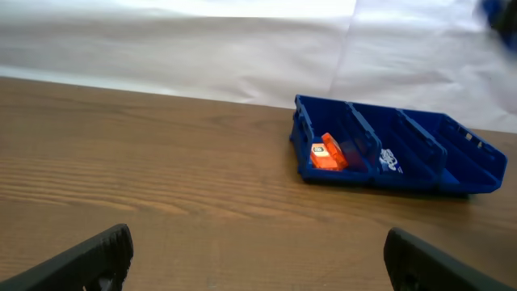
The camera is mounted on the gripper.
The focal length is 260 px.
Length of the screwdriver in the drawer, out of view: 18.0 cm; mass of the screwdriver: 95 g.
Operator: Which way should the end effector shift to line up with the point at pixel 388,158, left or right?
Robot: right
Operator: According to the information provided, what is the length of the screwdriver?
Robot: 18.0 cm
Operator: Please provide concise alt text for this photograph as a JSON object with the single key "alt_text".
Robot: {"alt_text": "A blue compartmented container holding a few small items on a brown wood-grain table, with a white covering behind it."}
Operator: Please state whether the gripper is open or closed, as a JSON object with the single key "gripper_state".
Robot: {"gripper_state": "open"}
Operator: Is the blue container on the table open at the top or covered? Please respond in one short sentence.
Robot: The blue container is open at the top.
